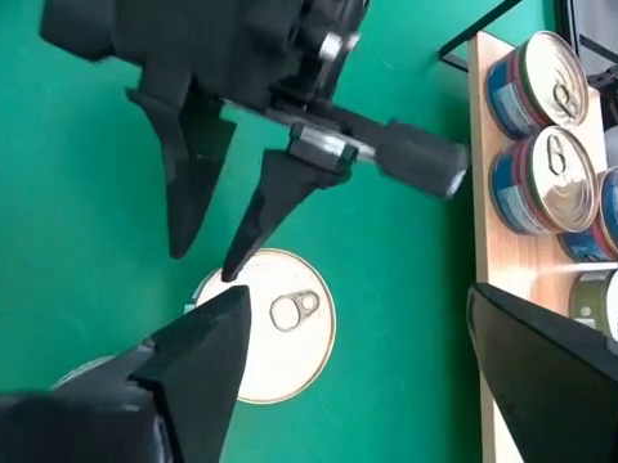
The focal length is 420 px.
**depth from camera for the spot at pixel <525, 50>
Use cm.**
32.8

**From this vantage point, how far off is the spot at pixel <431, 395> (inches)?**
13.4

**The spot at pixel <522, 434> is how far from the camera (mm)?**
85

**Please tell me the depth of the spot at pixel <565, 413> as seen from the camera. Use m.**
0.070

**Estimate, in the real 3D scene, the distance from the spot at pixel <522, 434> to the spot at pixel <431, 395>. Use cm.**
27.6

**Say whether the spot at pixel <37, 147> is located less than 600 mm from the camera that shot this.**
Yes.

